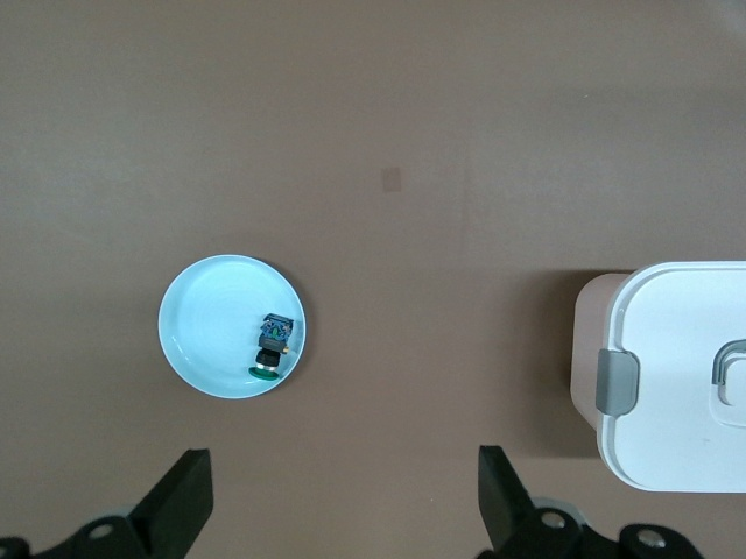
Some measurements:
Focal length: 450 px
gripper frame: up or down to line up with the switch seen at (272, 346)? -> down
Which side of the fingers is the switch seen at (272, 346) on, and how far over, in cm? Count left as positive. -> 11.9
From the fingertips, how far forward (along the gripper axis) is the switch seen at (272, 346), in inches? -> 15.3
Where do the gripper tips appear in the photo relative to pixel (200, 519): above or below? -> above
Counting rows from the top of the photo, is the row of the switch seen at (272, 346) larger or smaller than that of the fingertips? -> smaller
